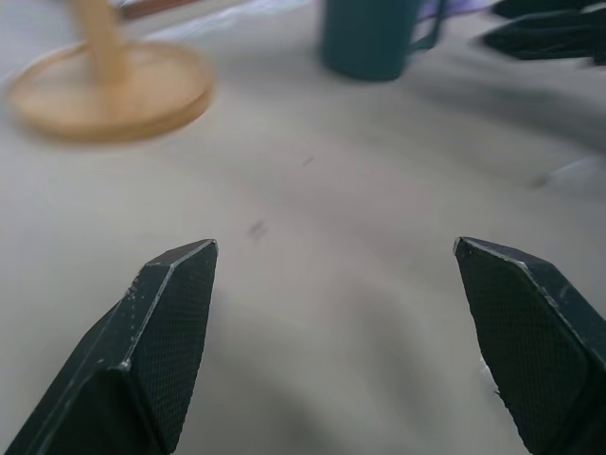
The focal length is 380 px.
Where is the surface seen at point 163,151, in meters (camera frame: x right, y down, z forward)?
(-0.079, -0.044, 0.210)

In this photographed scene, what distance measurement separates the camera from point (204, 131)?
8.89 inches

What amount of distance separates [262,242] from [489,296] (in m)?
0.099

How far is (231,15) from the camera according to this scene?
14.46 inches

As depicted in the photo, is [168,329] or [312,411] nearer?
[168,329]

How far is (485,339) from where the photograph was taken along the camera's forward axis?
8.7 cm

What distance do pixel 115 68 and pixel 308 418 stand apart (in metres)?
0.235

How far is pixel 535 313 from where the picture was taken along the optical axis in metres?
0.066

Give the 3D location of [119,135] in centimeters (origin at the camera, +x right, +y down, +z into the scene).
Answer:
(-10.6, -5.4, 21.4)

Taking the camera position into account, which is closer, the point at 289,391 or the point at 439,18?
the point at 289,391

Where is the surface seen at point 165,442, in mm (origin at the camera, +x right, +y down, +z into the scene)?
(-24, 37, 64)

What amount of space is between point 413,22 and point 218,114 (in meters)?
0.147

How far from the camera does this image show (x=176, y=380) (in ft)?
0.231

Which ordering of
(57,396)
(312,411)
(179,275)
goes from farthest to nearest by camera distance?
(312,411), (179,275), (57,396)

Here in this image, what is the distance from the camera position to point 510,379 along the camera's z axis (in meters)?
0.075

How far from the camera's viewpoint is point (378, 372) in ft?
0.401

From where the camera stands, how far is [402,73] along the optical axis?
0.289m

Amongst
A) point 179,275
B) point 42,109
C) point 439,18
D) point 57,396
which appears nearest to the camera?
point 57,396

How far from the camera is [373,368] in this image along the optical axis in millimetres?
123

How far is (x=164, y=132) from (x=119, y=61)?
60 millimetres

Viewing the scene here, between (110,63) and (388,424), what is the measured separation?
250 mm
